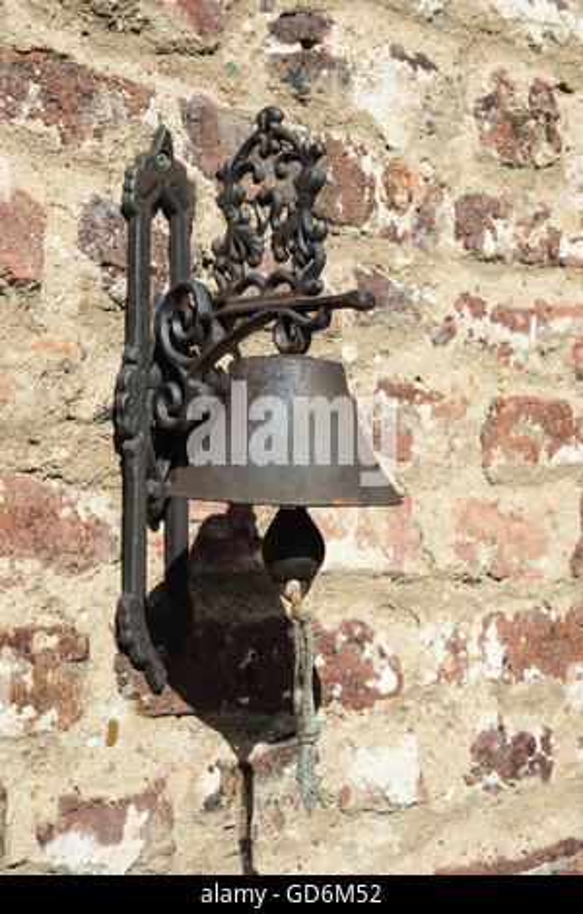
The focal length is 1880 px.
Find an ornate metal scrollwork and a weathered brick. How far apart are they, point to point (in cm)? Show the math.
Ornate metal scrollwork: at (208, 329), depth ≈ 112.1 cm
Weathered brick: at (109, 833), depth ≈ 113.4 cm
Gap in the image plane ≈ 30.8 cm
Depth gap = 113.4 - 112.1 = 1.3 cm
Total distance = √(gap in the image plane² + depth gap²) = √(30.8² + 1.3²) = 30.8 cm
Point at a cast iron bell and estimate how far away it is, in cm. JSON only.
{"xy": [292, 457], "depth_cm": 107.2}
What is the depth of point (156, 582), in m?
1.169
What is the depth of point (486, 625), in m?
1.330
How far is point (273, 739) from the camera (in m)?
1.214
